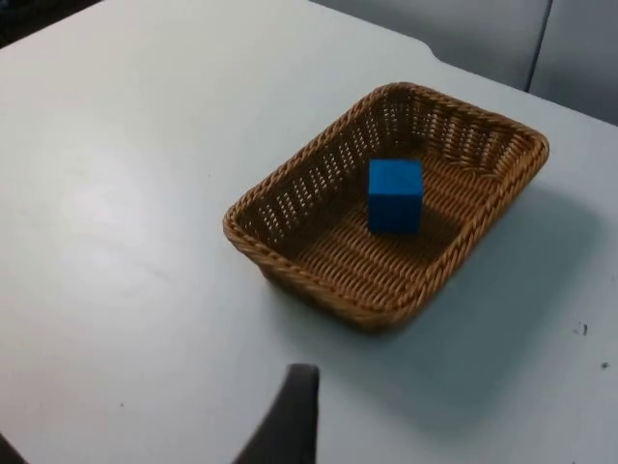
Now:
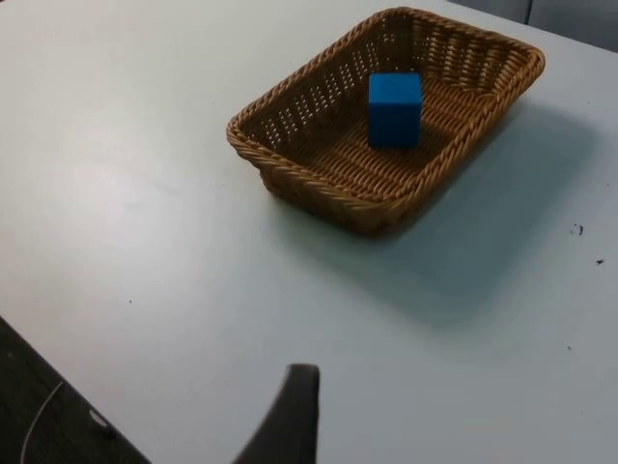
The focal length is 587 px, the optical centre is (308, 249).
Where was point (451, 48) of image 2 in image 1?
[452, 127]
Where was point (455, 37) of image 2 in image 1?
[456, 116]
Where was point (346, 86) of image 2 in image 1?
[345, 164]
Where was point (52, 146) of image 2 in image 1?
[44, 222]
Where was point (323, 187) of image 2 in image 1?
[322, 292]
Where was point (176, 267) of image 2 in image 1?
[169, 366]
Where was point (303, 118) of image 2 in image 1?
[302, 200]
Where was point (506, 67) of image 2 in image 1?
[509, 150]
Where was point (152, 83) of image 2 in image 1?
[147, 151]
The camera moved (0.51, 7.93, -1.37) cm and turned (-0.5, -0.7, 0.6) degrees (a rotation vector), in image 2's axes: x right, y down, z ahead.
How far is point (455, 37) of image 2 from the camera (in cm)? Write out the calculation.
Same point in image 1: (456, 116)
Lens distortion: small
With the camera's turn undone = (456, 116) rotated by (0.5, 0.7, -0.6) degrees = (463, 109)
Shift in y = 109 − 37 = 72 px
Pixels from centre = 109 − 249 = -140 px
Depth = (focal length × move down − pixels from centre × move ahead) ÷ shift = (587 × 7.93 − (-140) × (-1.37)) ÷ 72 = (4654.91 − 191.8) ÷ 72 = 4463.11 ÷ 72 = 62.0 cm
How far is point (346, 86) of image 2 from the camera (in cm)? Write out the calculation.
Same point in image 1: (345, 164)
Lens distortion: small
With the camera's turn undone = (345, 164) rotated by (0.5, 0.7, -0.6) degrees = (351, 158)
Shift in y = 158 − 86 = 72 px
Pixels from centre = 158 − 249 = -91 px
Depth = (focal length × move down − pixels from centre × move ahead) ÷ shift = (587 × 7.93 − (-91) × (-1.37)) ÷ 72 = (4654.91 − 124.67) ÷ 72 = 4530.24 ÷ 72 = 62.9 cm
